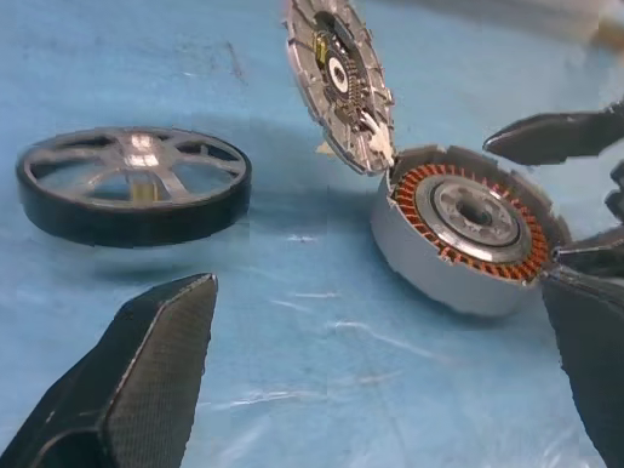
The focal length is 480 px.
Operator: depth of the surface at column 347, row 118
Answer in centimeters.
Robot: 20.4 centimeters
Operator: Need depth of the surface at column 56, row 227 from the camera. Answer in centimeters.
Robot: 16.8 centimeters
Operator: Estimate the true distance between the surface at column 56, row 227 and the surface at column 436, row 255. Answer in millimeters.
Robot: 145 millimeters
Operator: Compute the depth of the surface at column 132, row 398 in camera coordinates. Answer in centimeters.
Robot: 6.5 centimeters
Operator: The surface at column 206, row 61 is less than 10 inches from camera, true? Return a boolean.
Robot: false
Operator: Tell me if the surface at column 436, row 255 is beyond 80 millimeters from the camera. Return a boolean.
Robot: true
